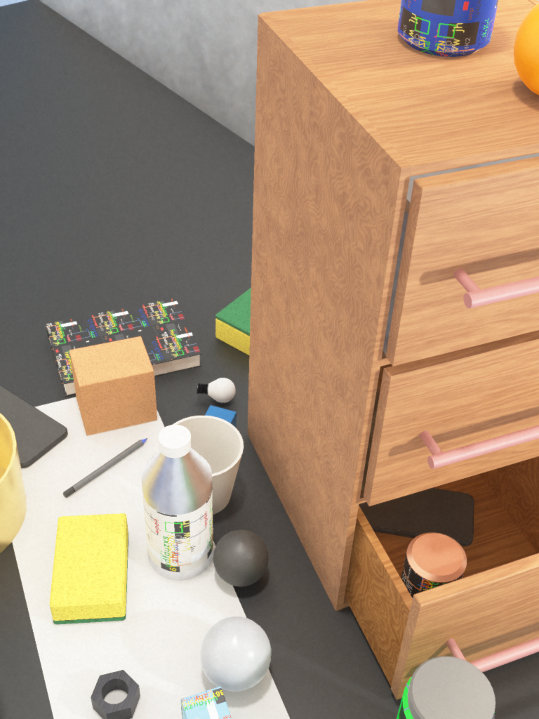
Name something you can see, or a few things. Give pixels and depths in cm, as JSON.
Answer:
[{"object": "ball", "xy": [235, 654], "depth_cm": 82.1}, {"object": "pen", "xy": [104, 467], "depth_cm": 104.9}]

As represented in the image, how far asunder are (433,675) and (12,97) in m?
1.385

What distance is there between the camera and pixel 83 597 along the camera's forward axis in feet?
2.922

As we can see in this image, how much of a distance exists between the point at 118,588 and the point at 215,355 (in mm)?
393

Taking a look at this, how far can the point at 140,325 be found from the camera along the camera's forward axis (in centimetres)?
121.4

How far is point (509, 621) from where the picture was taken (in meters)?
0.830

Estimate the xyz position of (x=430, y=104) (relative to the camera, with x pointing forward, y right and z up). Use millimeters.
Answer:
(654, 115, 181)

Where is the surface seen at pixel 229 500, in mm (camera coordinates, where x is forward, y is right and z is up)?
(1024, -45, -157)

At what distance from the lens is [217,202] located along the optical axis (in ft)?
4.859

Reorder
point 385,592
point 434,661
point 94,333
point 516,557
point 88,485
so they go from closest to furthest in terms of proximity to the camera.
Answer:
1. point 434,661
2. point 385,592
3. point 516,557
4. point 88,485
5. point 94,333

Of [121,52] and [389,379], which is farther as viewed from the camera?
[121,52]

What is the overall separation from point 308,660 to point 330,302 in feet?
1.191

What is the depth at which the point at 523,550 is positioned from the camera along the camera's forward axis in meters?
0.980

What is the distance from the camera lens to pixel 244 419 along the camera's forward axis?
1123mm

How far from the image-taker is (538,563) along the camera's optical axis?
2.560ft

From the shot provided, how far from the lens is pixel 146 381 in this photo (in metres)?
1.068

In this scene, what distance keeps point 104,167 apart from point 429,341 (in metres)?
0.998

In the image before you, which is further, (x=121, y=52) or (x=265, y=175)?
(x=121, y=52)
